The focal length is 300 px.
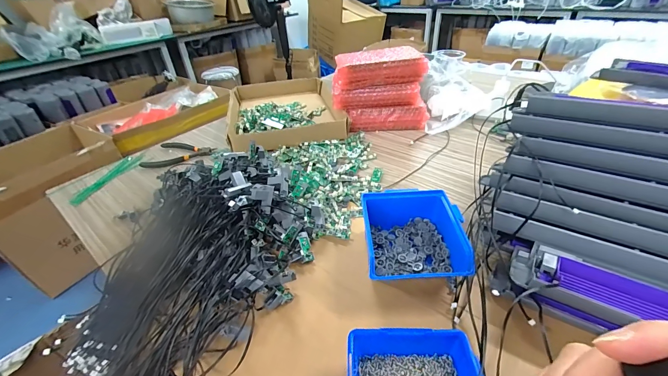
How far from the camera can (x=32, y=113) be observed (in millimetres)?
1372

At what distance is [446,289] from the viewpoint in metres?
0.37

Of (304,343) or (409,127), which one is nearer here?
(304,343)

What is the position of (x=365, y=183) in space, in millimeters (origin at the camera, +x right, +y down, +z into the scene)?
(57, -9, 560)

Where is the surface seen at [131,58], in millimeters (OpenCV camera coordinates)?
(-1480, -947, 2223)

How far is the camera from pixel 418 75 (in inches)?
27.62

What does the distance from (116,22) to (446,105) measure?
7.936 ft

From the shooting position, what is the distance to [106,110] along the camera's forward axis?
159.9 cm

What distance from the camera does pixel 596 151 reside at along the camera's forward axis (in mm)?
365

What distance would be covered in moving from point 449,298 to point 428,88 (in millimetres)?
650

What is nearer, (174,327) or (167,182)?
(174,327)

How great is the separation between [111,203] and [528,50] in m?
2.84

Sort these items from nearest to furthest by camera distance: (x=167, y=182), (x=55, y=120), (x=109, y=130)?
(x=167, y=182) → (x=55, y=120) → (x=109, y=130)

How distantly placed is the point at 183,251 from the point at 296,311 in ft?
0.53

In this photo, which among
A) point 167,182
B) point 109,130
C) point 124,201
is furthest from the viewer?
point 109,130

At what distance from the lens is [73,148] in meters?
1.37

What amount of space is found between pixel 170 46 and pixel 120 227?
7.347 ft

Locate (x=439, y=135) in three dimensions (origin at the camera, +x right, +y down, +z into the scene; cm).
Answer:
(24.5, -12.1, 70.7)

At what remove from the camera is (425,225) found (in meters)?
0.44

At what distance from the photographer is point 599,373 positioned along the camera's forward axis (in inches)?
4.54

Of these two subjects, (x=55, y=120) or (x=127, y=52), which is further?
(x=127, y=52)

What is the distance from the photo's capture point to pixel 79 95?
5.180 ft

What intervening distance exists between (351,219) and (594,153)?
0.32m
